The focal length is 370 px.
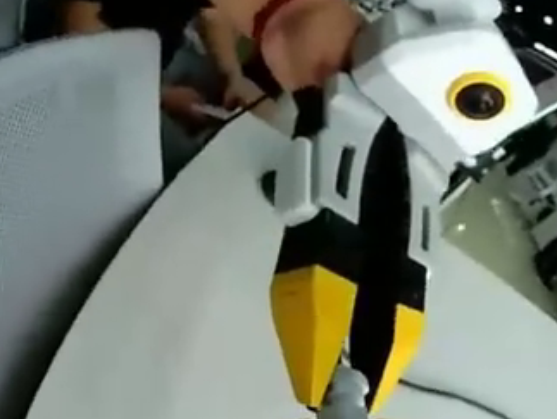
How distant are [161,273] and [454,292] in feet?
1.449

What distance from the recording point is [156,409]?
22.9cm

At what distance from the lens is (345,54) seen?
17.2 centimetres

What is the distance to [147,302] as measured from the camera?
28.7 centimetres

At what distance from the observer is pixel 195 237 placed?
0.359 metres

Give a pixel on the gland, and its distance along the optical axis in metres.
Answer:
(345, 414), 0.102 metres

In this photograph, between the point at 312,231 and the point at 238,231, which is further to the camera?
the point at 238,231

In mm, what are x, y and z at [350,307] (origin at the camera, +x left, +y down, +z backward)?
(-25, 34, -121)

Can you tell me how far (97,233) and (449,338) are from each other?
447 millimetres

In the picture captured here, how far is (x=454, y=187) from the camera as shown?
2.202ft

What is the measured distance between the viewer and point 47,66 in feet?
0.657

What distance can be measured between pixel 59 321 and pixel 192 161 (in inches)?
9.51

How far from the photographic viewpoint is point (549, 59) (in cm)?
52.0

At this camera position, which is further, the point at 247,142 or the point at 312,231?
the point at 247,142

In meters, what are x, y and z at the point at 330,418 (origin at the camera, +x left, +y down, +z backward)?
(-0.015, 0.067, -0.103)

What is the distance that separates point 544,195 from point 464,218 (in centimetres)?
193.5

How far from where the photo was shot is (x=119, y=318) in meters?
0.265

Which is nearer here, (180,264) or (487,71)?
(487,71)
